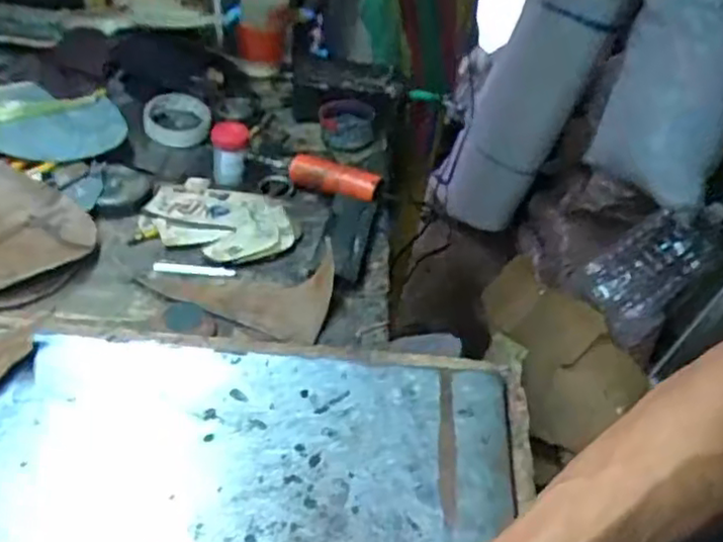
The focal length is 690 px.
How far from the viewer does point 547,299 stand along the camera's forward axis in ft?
5.642

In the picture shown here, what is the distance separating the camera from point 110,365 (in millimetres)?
572

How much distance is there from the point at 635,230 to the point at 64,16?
137.1cm

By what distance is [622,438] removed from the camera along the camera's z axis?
1.269ft

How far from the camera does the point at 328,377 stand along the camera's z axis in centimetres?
56.9

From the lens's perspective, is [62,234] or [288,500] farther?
[62,234]

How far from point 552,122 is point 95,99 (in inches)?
63.08

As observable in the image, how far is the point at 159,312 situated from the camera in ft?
2.126

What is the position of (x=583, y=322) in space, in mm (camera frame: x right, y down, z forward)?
(541, 124, 1682)

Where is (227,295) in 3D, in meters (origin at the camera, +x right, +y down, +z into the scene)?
(-0.131, 0.024, 0.677)

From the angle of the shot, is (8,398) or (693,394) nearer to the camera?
(693,394)

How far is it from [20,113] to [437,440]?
619 millimetres

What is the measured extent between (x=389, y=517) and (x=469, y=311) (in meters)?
1.262

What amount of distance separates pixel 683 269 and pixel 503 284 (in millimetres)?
435

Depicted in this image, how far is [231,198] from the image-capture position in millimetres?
782

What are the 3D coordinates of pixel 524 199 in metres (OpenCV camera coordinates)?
(0.523, -0.229, 2.223)

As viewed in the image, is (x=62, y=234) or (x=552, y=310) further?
(x=552, y=310)

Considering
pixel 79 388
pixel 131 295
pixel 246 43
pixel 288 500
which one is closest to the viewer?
pixel 288 500

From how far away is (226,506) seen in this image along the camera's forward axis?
0.484m

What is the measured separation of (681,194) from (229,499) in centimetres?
168.4

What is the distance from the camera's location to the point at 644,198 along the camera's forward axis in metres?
1.865

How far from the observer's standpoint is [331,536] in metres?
0.473

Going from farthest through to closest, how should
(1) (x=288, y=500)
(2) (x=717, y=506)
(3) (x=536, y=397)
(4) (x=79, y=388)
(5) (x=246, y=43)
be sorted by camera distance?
1. (3) (x=536, y=397)
2. (5) (x=246, y=43)
3. (4) (x=79, y=388)
4. (1) (x=288, y=500)
5. (2) (x=717, y=506)
